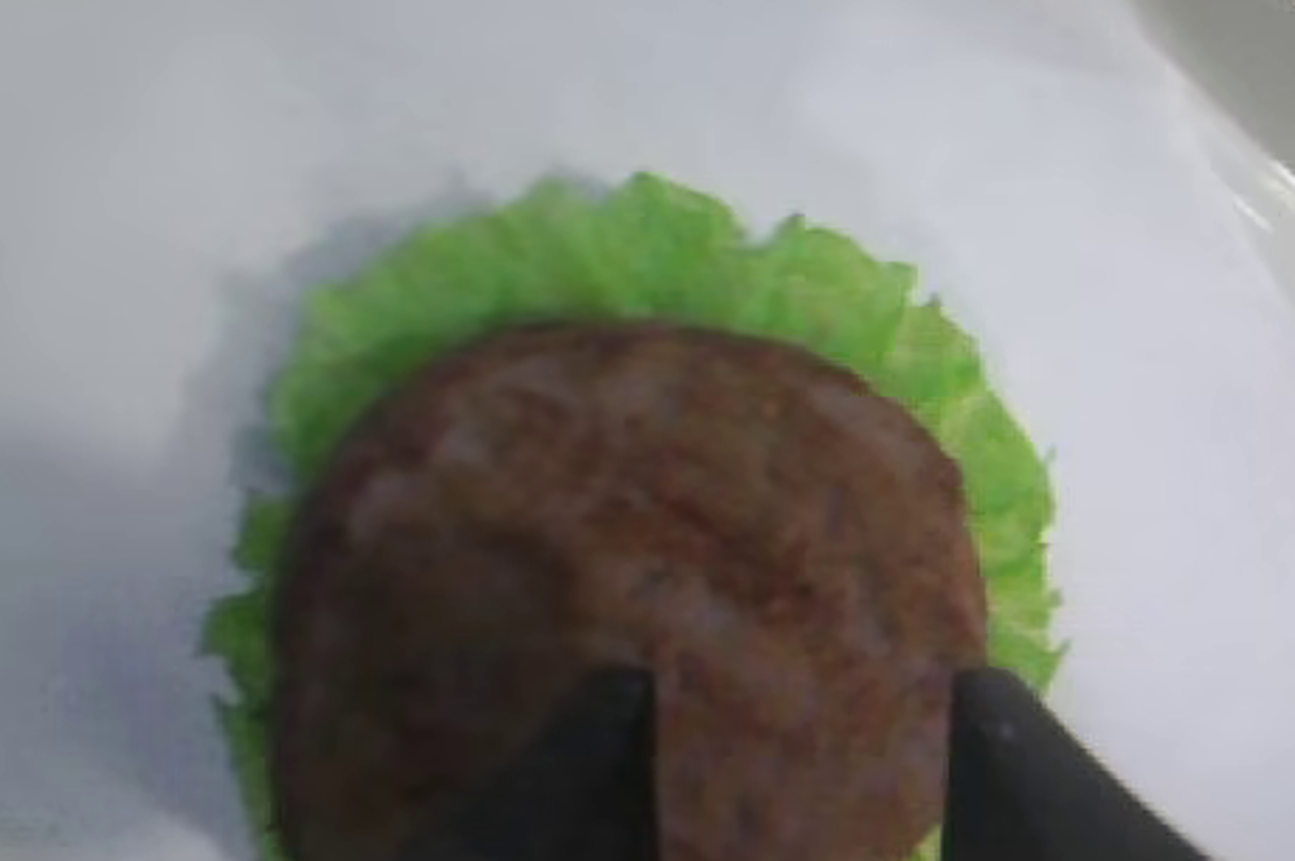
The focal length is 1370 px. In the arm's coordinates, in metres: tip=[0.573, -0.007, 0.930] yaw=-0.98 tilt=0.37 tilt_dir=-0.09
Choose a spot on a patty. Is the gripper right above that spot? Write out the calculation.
Patty: pixel (620, 603)
Where the gripper would land: (715, 659)
Error right in the image ~ -0.012 m
Error up in the image ~ 0.008 m
Image right, in the arm's axes = (cos(yaw), sin(yaw)) = (cos(-0.98), sin(-0.98)) = (0.557, -0.830)
Image up, in the arm's axes = (-sin(yaw), cos(yaw)) = (0.830, 0.557)
Move = error right * image right + error up * image up = -0.012 * (0.557, -0.830) + 0.008 * (0.830, 0.557) = (0.000, 0.014) m
Target = tip + move = (0.573, -0.007) + (0.000, 0.014) = (0.573, 0.007) m
Distance to move = sqrt(0.000**2 + 0.014**2) = 0.014 m
Lined up (within 0.02 m)? 0.014 < 0.02, so yes
